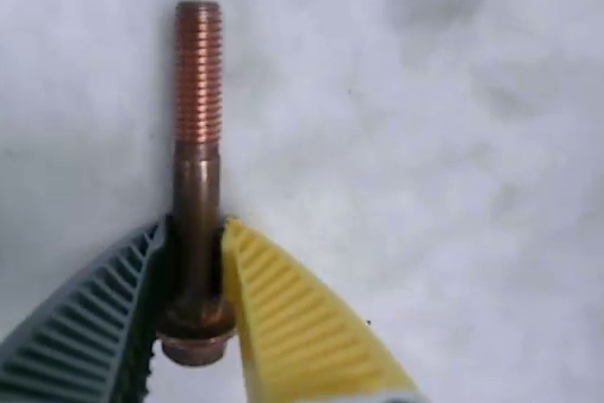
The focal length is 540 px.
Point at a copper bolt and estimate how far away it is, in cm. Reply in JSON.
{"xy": [197, 321], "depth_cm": 11.7}
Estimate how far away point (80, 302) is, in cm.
9.8
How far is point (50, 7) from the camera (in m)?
0.106
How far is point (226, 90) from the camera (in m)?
0.110
